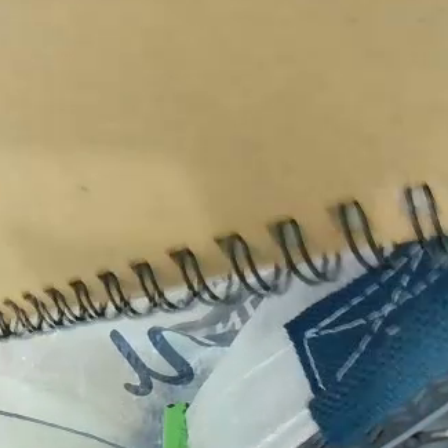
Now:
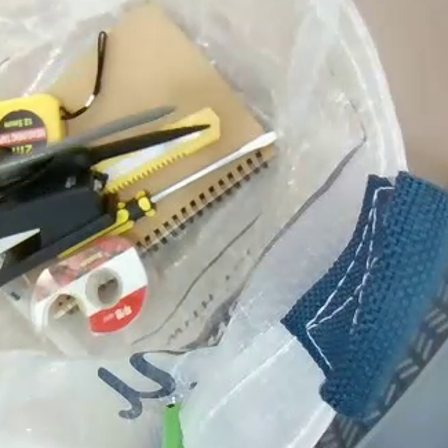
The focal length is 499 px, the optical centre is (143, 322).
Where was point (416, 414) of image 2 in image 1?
out of view
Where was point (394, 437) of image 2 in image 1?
out of view
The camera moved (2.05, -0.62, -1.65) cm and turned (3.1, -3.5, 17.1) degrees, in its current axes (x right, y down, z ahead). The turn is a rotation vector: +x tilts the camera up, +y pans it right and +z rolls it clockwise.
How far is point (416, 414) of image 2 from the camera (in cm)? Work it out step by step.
Same point in image 1: out of view, so can't triangulate
Depth ≈ 38.0 cm
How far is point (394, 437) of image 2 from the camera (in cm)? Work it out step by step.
Same point in image 1: out of view, so can't triangulate
Depth ≈ 39.0 cm
